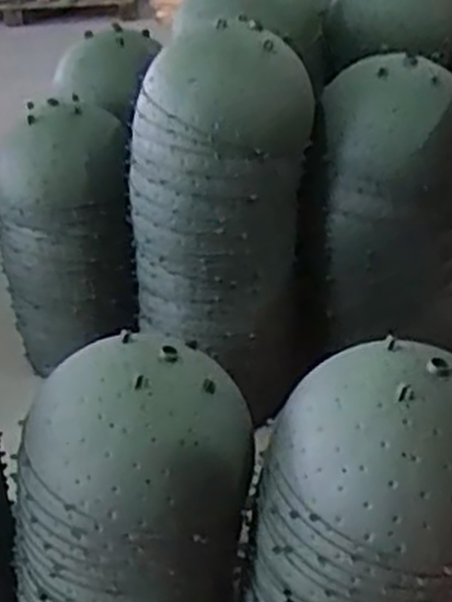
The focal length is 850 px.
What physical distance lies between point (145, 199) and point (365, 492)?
0.80 meters

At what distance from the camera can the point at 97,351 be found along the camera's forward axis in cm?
110.4

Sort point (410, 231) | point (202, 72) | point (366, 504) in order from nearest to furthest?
point (366, 504)
point (202, 72)
point (410, 231)

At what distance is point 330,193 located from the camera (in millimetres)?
1589

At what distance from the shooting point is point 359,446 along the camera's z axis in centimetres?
95.3

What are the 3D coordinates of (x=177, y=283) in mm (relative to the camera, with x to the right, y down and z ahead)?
(-94, -33, 1623)

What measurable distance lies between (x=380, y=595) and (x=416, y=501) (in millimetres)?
141

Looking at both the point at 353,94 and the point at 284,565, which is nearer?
the point at 284,565

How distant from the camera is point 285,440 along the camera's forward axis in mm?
1042

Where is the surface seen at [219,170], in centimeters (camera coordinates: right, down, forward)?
(-1.2, -22.3, 146.4)

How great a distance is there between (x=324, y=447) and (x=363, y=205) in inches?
27.15

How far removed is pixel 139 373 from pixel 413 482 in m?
0.35

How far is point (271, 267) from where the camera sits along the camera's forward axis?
1.64 metres

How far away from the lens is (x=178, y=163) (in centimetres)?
147.8

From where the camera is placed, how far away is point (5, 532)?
46.78 inches

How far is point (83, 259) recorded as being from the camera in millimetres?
1729

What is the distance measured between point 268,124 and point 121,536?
0.74m

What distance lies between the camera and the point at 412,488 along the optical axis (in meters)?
0.92

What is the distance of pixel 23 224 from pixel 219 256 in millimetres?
466

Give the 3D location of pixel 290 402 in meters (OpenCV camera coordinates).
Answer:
(0.080, 0.128, 1.071)

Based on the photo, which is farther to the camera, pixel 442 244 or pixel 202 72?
pixel 442 244

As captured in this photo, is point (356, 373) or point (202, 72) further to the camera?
point (202, 72)

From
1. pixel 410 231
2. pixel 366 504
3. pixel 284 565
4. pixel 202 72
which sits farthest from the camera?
pixel 410 231
